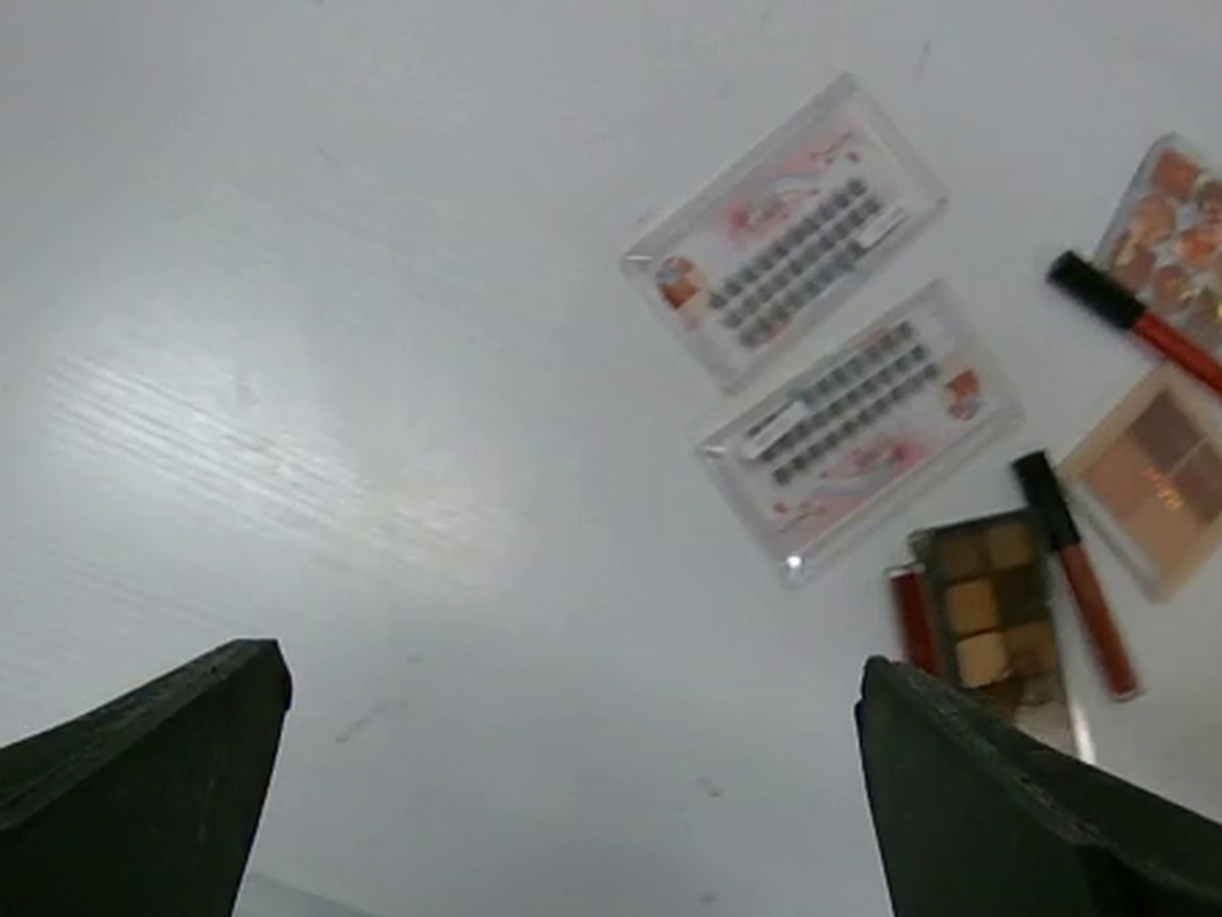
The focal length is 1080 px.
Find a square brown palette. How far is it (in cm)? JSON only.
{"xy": [1168, 484], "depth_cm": 42.8}
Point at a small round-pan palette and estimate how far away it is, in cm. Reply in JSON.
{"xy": [1198, 244], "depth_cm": 43.4}
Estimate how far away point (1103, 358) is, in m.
0.427
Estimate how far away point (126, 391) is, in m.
0.368
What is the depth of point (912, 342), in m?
0.414
